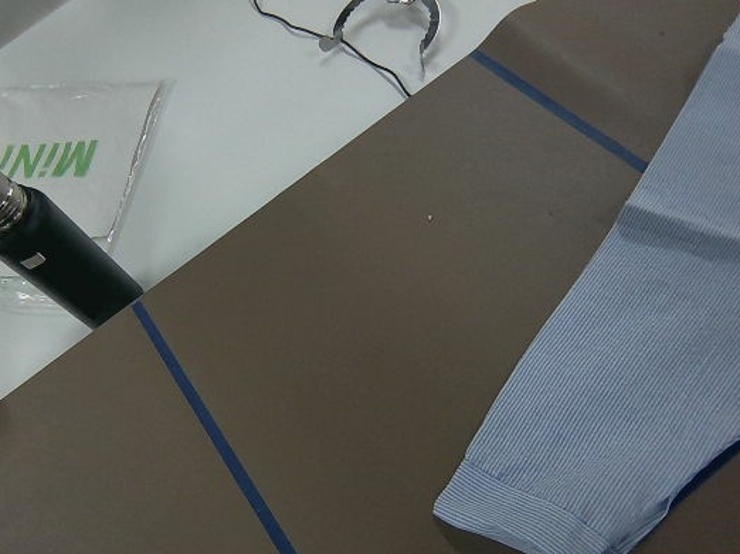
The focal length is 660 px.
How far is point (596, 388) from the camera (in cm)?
45.5
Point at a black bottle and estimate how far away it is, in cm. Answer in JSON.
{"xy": [23, 228], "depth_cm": 56.3}
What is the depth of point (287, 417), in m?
0.515
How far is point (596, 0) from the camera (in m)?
0.623
